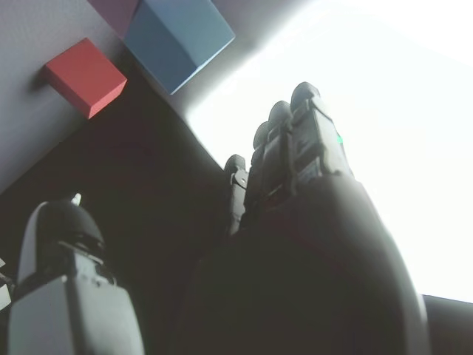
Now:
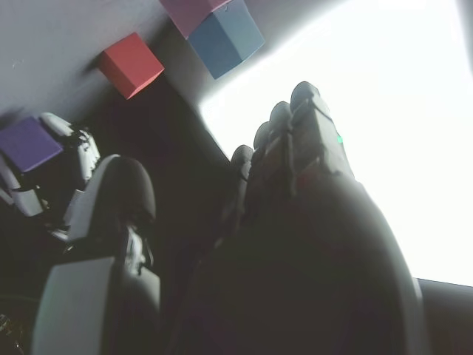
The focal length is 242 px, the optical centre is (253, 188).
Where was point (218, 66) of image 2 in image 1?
[169, 73]
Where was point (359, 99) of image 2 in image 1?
[369, 101]
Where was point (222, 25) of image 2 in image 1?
[161, 17]
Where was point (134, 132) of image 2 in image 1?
[121, 146]
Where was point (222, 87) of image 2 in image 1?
[207, 94]
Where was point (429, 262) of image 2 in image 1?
[459, 282]
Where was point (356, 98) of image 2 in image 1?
[366, 100]
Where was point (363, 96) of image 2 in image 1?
[374, 97]
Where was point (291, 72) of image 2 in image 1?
[284, 73]
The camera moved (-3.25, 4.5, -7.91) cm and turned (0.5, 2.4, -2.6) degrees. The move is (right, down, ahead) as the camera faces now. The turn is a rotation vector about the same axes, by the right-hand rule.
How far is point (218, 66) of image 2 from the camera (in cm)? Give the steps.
Same point in image 1: (169, 73)
Lens distortion: small
Without the rotation = (169, 73) rotated by (-0.5, -2.4, 2.6) degrees = (163, 70)
Parallax in x = 163 - 218 = -55 px
Pixels from centre = 163 - 253 = -90 px
Depth = (focal length * move right - pixels from centre * move ahead) / parallax = (242 * (-3.25) - (-90) * (-7.91)) / (-55) = (-786.5 - 711.9) / (-55) = -1498.4 / (-55) = 27.2 cm
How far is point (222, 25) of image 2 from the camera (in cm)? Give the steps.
Same point in image 1: (161, 17)
Lens distortion: small
Without the rotation = (161, 17) rotated by (-0.5, -2.4, 2.6) degrees = (158, 13)
Parallax in x = 158 - 222 = -64 px
Pixels from centre = 158 - 253 = -95 px
Depth = (focal length * move right - pixels from centre * move ahead) / parallax = (242 * (-3.25) - (-95) * (-7.91)) / (-64) = (-786.5 - 751.45) / (-64) = -1537.95 / (-64) = 24.0 cm
